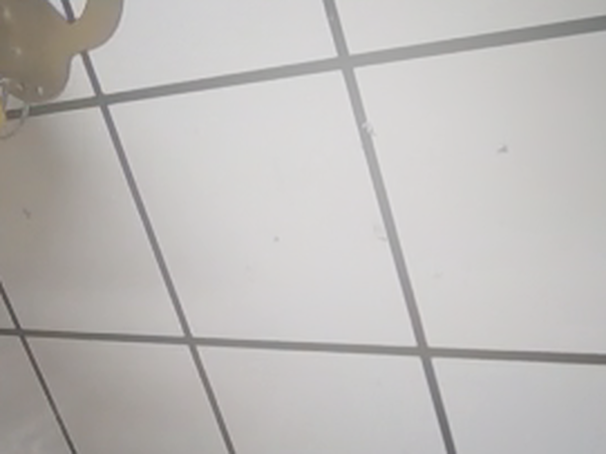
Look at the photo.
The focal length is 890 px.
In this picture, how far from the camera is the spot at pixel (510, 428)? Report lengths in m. About 0.292 meters from the camera.
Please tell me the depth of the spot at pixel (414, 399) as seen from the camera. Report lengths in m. I'd estimate 0.306 meters.
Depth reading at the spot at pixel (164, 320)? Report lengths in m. Somewhere near 0.350 meters.
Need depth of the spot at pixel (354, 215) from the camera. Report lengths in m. I'd estimate 0.282 meters.
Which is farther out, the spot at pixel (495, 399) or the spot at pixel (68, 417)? My answer is the spot at pixel (68, 417).
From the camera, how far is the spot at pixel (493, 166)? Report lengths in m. Maybe 0.251 meters.
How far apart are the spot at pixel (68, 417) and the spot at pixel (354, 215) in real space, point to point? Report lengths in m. Around 0.205 meters.
